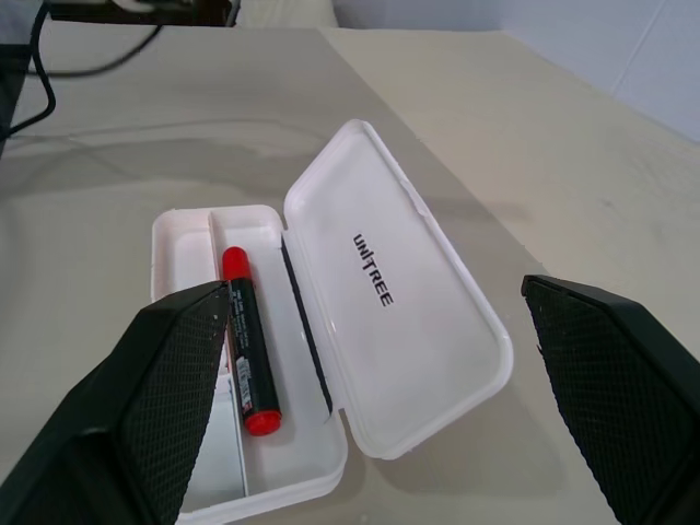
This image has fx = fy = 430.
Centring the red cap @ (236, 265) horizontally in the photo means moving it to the right.
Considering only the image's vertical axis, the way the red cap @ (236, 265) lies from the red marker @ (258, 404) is up.
